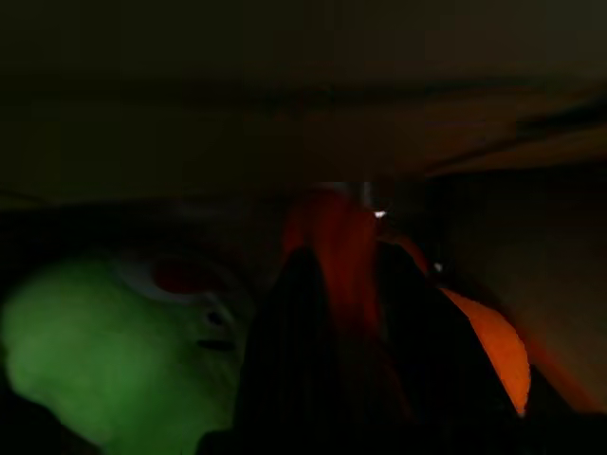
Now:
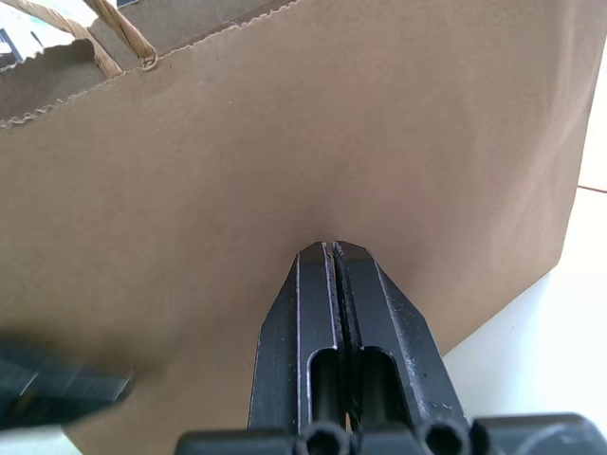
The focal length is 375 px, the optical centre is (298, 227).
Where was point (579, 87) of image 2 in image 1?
out of view
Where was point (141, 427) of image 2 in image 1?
out of view
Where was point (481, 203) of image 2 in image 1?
out of view
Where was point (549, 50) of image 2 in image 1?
out of view
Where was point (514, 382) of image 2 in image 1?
out of view
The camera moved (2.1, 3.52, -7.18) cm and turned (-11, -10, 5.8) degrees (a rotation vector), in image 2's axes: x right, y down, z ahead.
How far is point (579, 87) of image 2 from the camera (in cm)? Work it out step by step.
In image 1: out of view, so can't triangulate
Depth ≈ 11.7 cm
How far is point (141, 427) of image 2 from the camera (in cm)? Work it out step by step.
In image 1: out of view, so can't triangulate
Depth ≈ 9.8 cm
